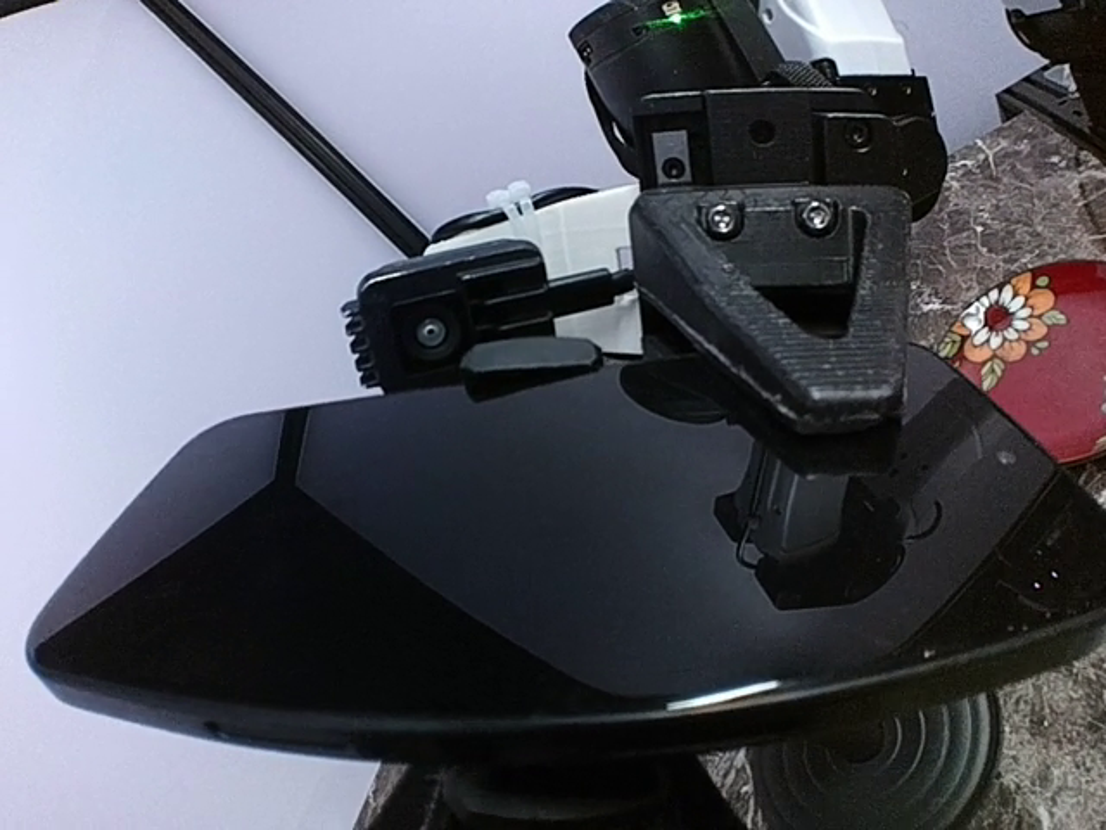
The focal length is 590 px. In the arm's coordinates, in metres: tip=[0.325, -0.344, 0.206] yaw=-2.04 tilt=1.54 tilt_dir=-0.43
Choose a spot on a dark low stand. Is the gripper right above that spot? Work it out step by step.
Dark low stand: at (916, 770)
Where the gripper would land: (553, 730)
Offset right in the picture ≈ 0.028 m
Offset up in the picture ≈ 0.035 m, ignoring height (the point only appears below the landing spot because of the viewpoint)
Picture right, in the arm's axes = (cos(yaw), sin(yaw)) = (cos(-2.04), sin(-2.04)) = (-0.452, -0.892)
Picture up, in the arm's axes = (-sin(yaw), cos(yaw)) = (0.892, -0.452)
Move = offset right × picture right + offset up × picture up = 0.028 × (-0.452, -0.892) + 0.035 × (0.892, -0.452) = (0.019, -0.041) m
Goal = tip + move = (0.325, -0.344) + (0.019, -0.041) = (0.344, -0.385) m
Distance to move = √(0.019² + (-0.041)²) = 0.045 m
Lined up (within 0.02 m)? 0.045 ≥ 0.02, so no
